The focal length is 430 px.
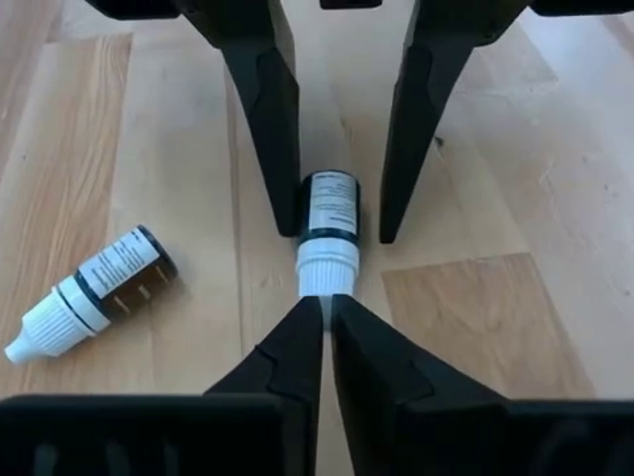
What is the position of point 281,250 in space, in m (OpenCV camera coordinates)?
(-0.011, 0.004, 0.136)

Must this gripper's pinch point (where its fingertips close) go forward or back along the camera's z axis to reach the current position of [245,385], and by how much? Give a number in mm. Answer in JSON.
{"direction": "back", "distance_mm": 49}

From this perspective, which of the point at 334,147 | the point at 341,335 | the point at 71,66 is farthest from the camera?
the point at 71,66

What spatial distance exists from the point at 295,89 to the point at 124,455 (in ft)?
0.369

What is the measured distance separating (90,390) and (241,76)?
95 millimetres

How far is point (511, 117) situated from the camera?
166mm

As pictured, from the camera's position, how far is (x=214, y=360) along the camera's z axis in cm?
11.7

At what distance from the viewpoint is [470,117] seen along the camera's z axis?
0.167 m

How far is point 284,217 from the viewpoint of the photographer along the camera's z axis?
4.97 inches

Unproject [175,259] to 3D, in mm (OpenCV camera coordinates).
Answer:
(-46, 7, 134)

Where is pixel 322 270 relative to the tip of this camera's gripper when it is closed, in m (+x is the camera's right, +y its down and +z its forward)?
(-0.002, -0.012, 0.004)

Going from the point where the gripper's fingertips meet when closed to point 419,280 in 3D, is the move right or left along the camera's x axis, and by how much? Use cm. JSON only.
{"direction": "right", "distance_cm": 2.7}

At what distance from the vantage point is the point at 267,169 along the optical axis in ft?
0.398

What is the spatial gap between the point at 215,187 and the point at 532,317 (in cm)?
10.8

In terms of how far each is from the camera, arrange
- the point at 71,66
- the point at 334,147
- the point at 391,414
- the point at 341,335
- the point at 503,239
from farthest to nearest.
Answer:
1. the point at 71,66
2. the point at 334,147
3. the point at 503,239
4. the point at 341,335
5. the point at 391,414

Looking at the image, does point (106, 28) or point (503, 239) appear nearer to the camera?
point (503, 239)

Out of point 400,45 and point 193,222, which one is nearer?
point 193,222

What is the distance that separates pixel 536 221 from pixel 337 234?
0.225 feet

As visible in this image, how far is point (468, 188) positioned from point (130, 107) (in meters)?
0.136

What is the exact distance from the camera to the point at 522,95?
17.3 cm

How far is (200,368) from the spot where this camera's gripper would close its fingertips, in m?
0.039

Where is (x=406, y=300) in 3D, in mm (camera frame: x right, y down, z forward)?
(26, 18, 126)

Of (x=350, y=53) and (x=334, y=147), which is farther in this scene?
(x=350, y=53)

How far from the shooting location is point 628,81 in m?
0.176

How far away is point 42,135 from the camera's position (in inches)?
6.51

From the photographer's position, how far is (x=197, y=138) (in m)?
0.163

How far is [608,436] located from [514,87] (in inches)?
6.60
